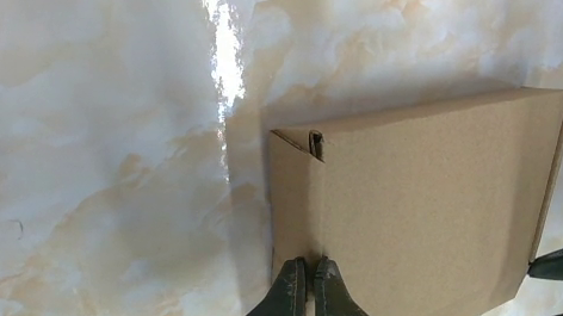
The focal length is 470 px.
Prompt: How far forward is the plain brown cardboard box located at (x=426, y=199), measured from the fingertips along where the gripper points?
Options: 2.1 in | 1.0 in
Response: 1.0 in

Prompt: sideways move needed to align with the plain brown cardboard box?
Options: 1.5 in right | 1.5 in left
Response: 1.5 in right

